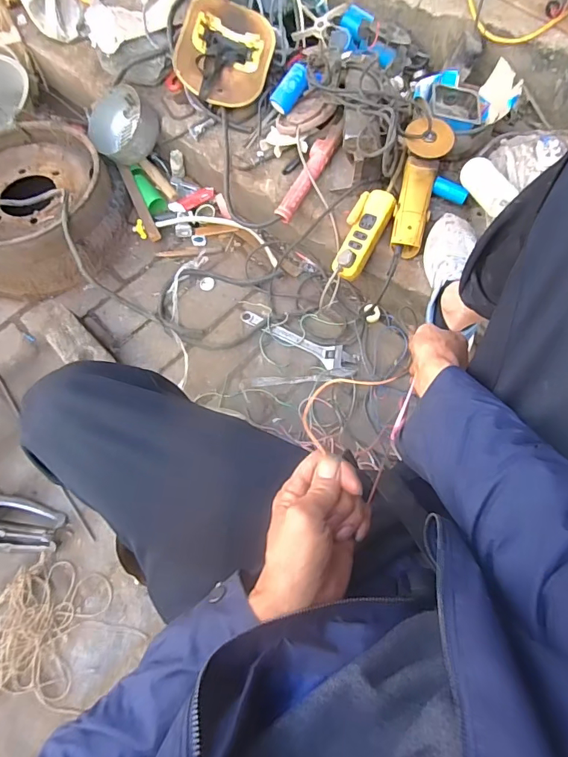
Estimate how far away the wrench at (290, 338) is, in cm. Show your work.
Opposite edges: (246, 310), (353, 374)
Physical size across the line of sight ≈ 28.1 cm
Size in the image = sqrt((353 - 246)^2 + (374 - 310)^2) = 125 px
Focal length ≈ 450 px
Depth = focal length * physical size / size in the image = 450 * 28.1 / 125 = 101.2 cm
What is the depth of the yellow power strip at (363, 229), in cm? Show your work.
Opposite edges: (384, 190), (337, 276)
Physical size across the line of sight ≈ 20.4 cm
Size in the image = sqrt((384 - 337)^2 + (276 - 190)^2) = 98 px
Depth = focal length * physical size / size in the image = 450 * 20.4 / 98 = 93.7 cm
